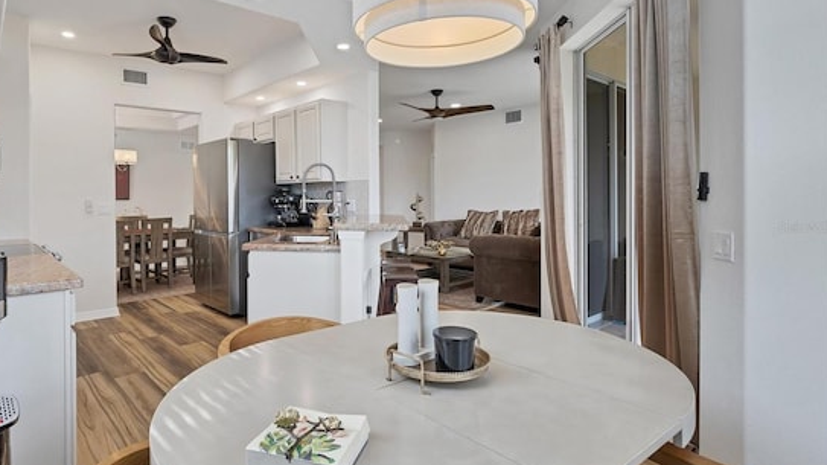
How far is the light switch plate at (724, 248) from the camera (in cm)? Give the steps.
Opposite edges: (723, 231), (723, 261)
Physical span: about 11.4 cm
Span in pixels = 261 - 231 = 30 px
Focal length: about 480 px
Depth = focal length * physical span / span in pixels = 480 * 11.4 / 30 = 182.4 cm
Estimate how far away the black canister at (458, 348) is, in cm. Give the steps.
Opposite edges: (455, 325), (455, 372)
Physical span: about 11.5 cm
Span in pixels = 372 - 325 = 47 px
Depth = focal length * physical span / span in pixels = 480 * 11.5 / 47 = 117.4 cm
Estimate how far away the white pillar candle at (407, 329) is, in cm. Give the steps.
Opposite edges: (409, 282), (406, 366)
Physical span: about 21.9 cm
Span in pixels = sqrt((409 - 406)^2 + (366 - 282)^2) = 84 px
Depth = focal length * physical span / span in pixels = 480 * 21.9 / 84 = 125.1 cm
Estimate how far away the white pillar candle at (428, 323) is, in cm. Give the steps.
Opposite edges: (430, 278), (430, 358)
Physical span: about 21.7 cm
Span in pixels = 358 - 278 = 80 px
Depth = focal length * physical span / span in pixels = 480 * 21.7 / 80 = 130.2 cm
